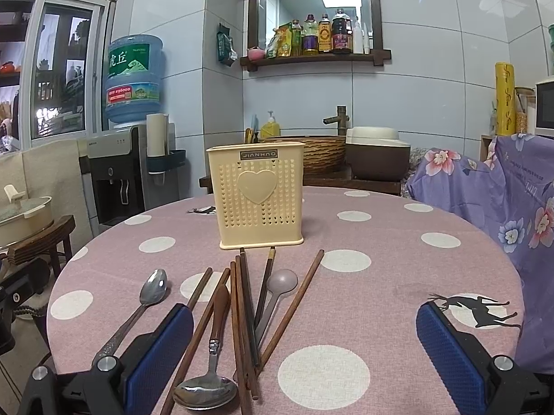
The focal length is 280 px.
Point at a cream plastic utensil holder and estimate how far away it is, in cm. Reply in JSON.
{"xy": [258, 201], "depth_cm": 40.6}
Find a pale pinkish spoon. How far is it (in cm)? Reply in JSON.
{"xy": [279, 291], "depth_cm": 30.3}
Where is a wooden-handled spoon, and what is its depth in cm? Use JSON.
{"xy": [211, 368], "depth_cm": 19.8}
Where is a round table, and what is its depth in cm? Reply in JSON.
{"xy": [394, 296], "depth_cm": 29.5}
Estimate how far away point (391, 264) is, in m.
0.370
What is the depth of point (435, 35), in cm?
106.3
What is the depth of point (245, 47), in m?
1.284
